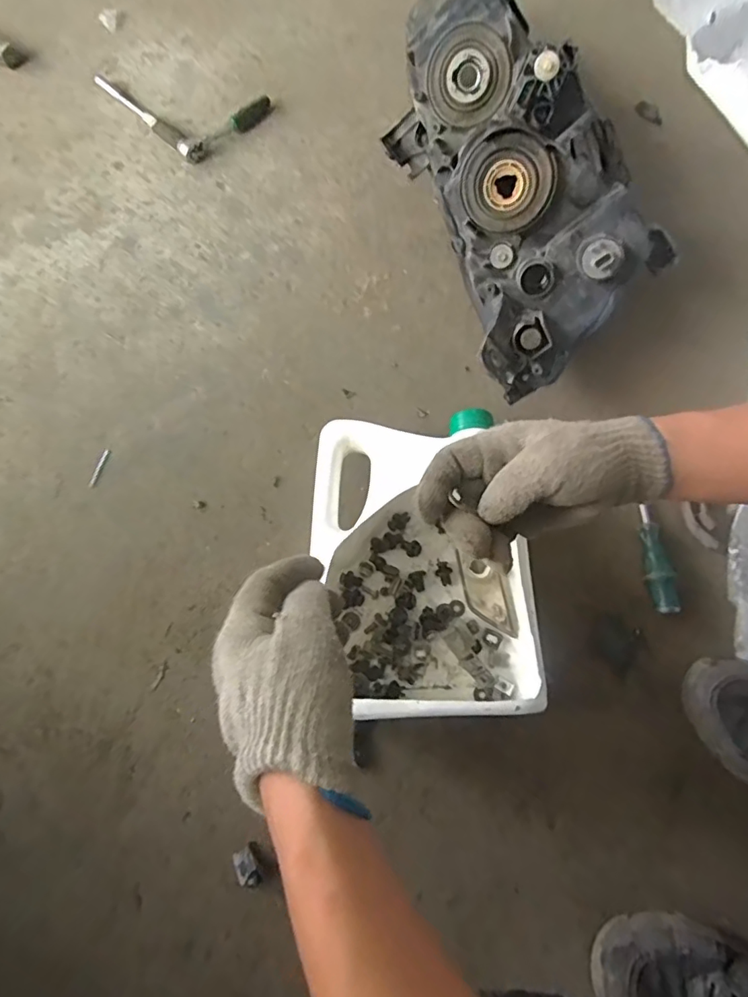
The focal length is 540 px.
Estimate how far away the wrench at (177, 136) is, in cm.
76.1
